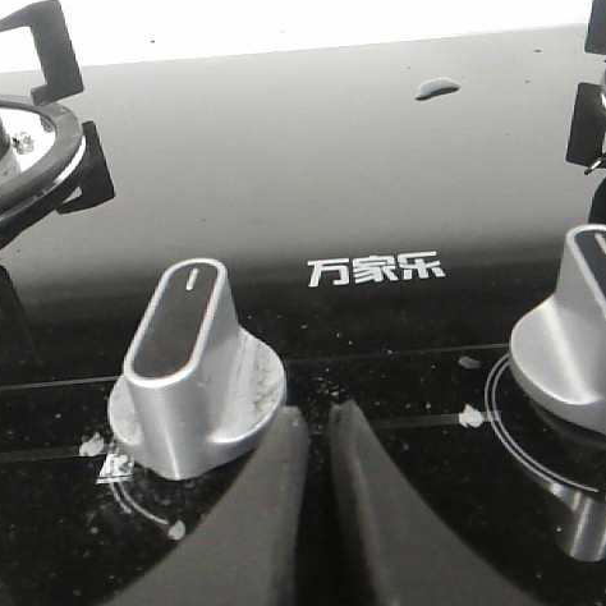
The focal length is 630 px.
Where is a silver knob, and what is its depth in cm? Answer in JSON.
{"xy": [193, 362], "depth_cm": 13.7}
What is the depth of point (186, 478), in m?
0.158
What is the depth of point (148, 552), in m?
0.144
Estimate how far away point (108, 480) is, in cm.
16.1
